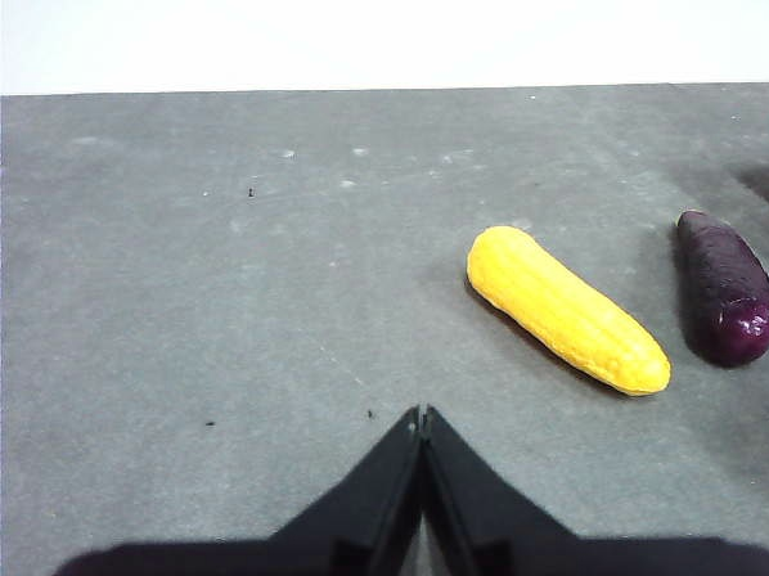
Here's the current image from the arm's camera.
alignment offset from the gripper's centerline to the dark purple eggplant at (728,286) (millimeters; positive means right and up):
(164, -26)
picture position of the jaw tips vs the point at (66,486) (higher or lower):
higher
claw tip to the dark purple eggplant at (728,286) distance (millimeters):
246
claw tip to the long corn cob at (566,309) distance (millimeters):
176
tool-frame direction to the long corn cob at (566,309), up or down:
down
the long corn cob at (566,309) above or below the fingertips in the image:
above
